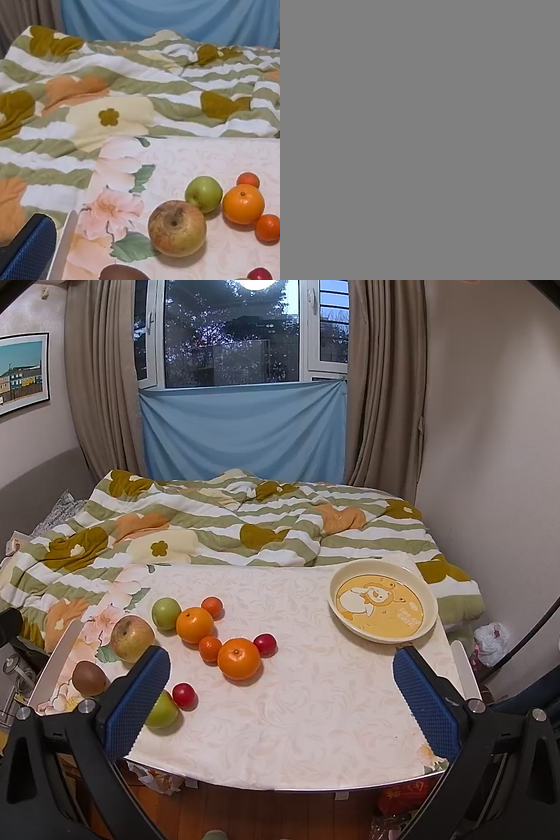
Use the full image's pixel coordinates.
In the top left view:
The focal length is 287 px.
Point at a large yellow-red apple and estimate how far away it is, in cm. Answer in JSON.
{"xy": [177, 228], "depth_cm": 32.2}
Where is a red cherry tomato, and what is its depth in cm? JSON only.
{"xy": [259, 277], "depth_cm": 29.6}
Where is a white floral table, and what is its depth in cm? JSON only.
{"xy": [272, 168], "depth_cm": 47.8}
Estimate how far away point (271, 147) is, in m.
0.521
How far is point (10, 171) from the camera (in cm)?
72.8
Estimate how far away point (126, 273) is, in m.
0.291
